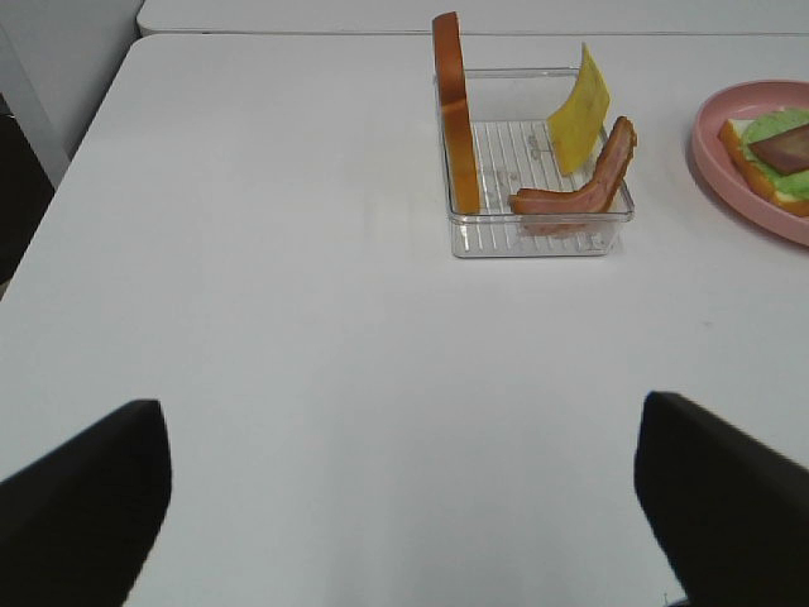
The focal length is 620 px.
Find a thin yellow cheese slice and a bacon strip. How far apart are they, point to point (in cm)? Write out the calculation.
Thin yellow cheese slice: pixel (574, 125), depth ≈ 55.0 cm
Bacon strip: pixel (594, 199), depth ≈ 49.7 cm
Offset across the image ≈ 7.1 cm
Depth offset = 55.0 − 49.7 = 5.3 cm
Straight-line distance = √(offset across the image² + depth offset²) = √(7.1² + 5.3²) = 8.9 cm
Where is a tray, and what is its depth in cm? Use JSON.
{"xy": [512, 101], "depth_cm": 58.2}
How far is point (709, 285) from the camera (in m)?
0.467
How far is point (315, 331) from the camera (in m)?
0.434
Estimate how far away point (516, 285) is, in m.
0.466
